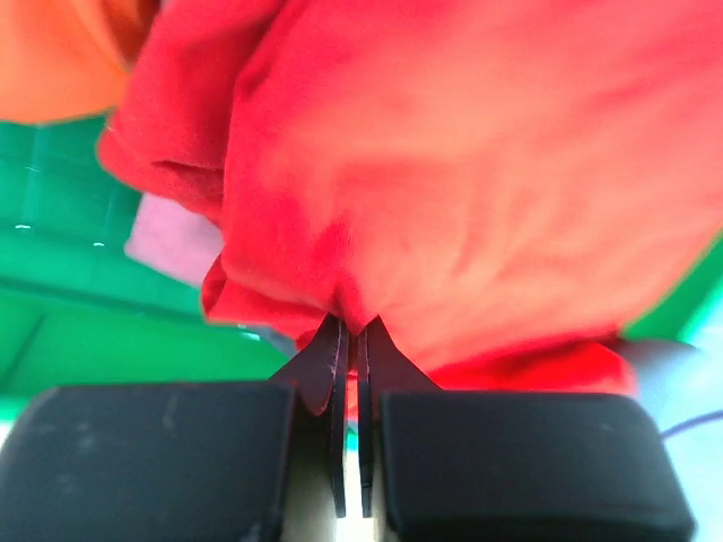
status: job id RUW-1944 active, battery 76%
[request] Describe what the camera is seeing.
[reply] A dark two-jaw gripper is at a bunched red cloth, with a green plastic surface, some orange fabric and a bit of pink material around it.
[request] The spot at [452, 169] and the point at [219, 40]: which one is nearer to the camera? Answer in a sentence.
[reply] Measured from the camera, the closer of the spot at [452, 169] and the point at [219, 40] is the point at [219, 40].
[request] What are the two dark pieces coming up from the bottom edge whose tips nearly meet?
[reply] They are the gripper's jaws.
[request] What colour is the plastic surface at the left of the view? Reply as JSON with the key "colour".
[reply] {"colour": "green"}
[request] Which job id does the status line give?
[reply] RUW-1944
